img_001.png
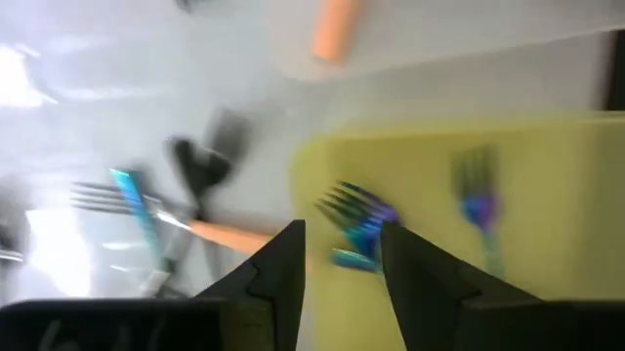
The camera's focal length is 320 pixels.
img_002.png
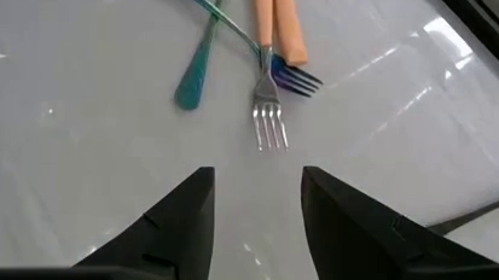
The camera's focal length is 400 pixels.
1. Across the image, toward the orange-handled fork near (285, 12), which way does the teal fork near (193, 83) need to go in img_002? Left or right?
right
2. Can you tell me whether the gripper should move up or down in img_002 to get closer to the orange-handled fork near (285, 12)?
up
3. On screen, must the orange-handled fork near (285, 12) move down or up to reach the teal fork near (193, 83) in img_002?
down
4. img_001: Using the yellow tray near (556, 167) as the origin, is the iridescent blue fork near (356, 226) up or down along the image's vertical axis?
down
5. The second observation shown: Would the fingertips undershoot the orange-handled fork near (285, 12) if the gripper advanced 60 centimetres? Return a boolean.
false
